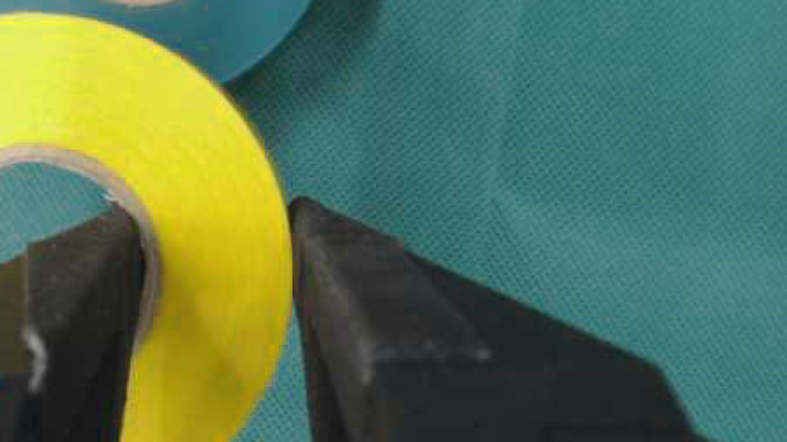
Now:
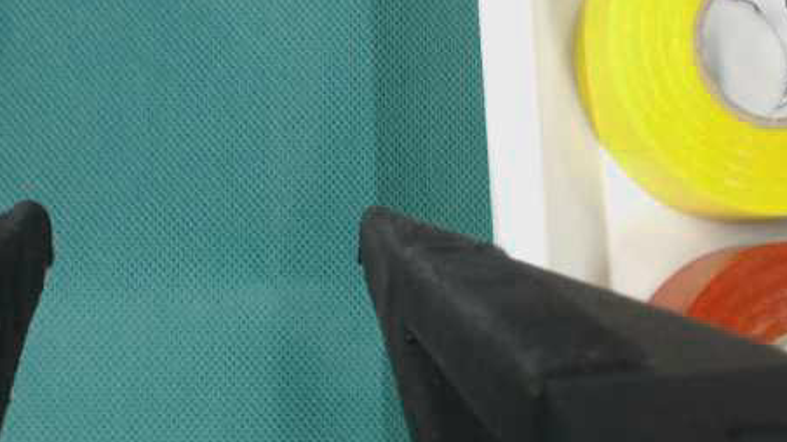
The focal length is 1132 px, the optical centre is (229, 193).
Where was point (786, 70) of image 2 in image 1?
out of view
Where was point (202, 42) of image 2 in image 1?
out of view
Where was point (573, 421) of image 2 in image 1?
on the gripper
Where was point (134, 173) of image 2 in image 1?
out of view
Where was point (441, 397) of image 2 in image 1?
on the gripper
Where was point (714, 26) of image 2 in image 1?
out of view
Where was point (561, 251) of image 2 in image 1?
out of view
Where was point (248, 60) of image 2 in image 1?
out of view
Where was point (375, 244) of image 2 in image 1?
on the gripper
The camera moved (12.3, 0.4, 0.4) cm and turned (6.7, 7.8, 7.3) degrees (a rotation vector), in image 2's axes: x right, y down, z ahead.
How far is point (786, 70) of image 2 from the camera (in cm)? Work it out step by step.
In image 1: out of view, so can't triangulate
Depth by eye ~ 26.4 cm
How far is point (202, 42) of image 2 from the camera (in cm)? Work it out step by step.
In image 1: out of view, so can't triangulate
Depth by eye ~ 25.0 cm
